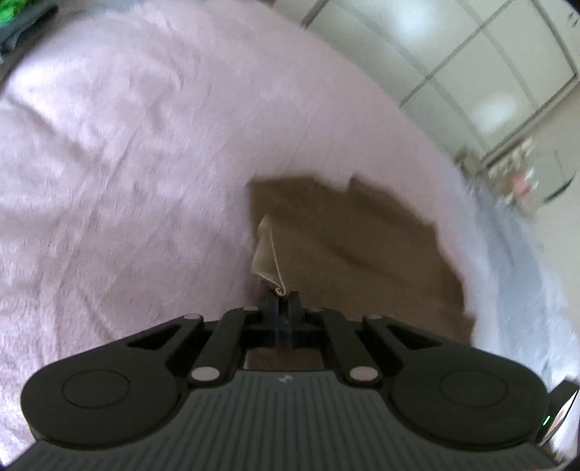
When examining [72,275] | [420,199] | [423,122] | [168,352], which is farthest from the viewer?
[423,122]

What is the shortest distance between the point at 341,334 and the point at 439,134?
80.49 inches

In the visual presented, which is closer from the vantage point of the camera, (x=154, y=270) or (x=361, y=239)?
(x=154, y=270)

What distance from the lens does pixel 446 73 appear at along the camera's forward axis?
4.330 ft

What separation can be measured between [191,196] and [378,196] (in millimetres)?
262

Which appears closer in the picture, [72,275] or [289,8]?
[72,275]

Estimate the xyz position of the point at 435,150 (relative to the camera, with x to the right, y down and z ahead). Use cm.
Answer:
(54.3, -31.1, 84.9)

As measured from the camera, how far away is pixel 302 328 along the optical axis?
0.333ft

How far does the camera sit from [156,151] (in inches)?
8.35

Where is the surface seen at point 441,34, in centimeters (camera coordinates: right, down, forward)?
(97.6, -126.5, 113.9)

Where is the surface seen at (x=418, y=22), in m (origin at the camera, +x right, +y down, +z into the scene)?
(0.816, -1.318, 1.142)

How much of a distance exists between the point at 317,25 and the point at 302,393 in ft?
6.22

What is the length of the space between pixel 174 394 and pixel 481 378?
0.250 feet

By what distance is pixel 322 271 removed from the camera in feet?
0.79

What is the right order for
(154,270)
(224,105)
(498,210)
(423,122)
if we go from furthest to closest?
(423,122), (498,210), (224,105), (154,270)

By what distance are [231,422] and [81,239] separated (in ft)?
0.52

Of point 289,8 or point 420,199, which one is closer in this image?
point 420,199

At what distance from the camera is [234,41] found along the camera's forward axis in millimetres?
401

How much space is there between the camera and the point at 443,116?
1.54 metres

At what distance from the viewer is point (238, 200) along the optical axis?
23.9 centimetres

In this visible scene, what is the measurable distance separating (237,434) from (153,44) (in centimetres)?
42.1

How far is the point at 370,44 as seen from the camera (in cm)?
135.4

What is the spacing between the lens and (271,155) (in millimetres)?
295
